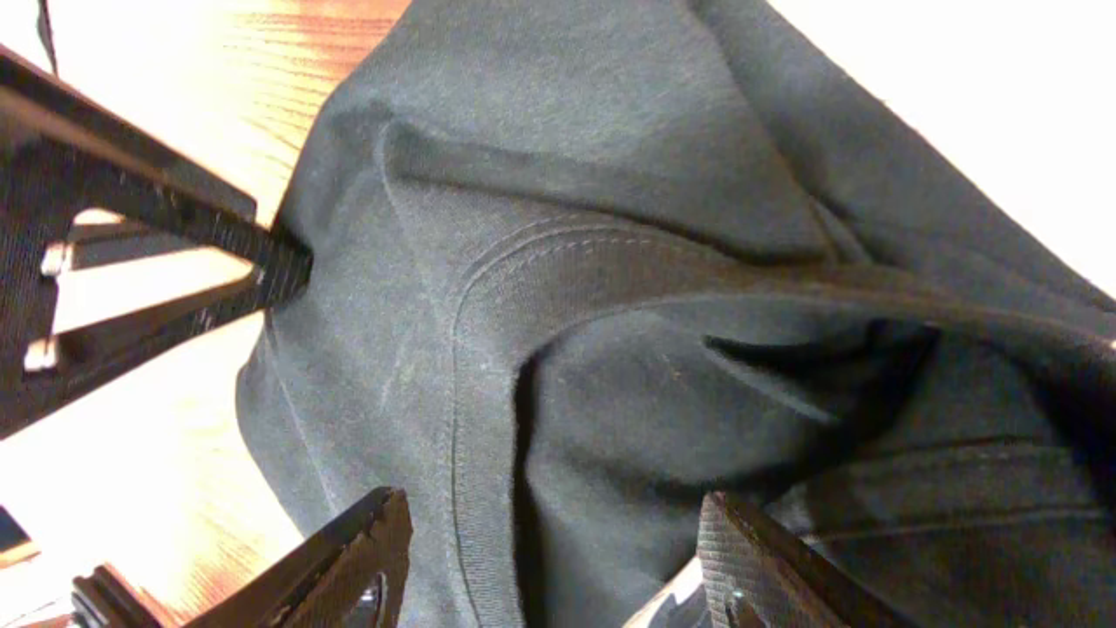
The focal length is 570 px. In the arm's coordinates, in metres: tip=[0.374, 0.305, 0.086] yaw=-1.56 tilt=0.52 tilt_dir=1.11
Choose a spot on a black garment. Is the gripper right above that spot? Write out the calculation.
Black garment: at (672, 293)
Going straight down, the gripper lands at: (665, 397)
Offset right in the picture ≈ 0.005 m
Offset up in the picture ≈ 0.031 m
Picture right, in the arm's axes = (cos(yaw), sin(yaw)) = (cos(-1.56), sin(-1.56)) = (0.011, -1.000)
Picture up, in the arm's axes = (-sin(yaw), cos(yaw)) = (1.000, 0.011)
Move = offset right × picture right + offset up × picture up = 0.005 × (0.011, -1.000) + 0.031 × (1.000, 0.011) = (0.031, -0.005) m
Goal = tip + move = (0.374, 0.305) + (0.031, -0.005) = (0.405, 0.300) m
Length of the move = √(0.031² + (-0.005)²) = 0.031 m
Lined up (within 0.02 m)? 0.031 ≥ 0.02, so no
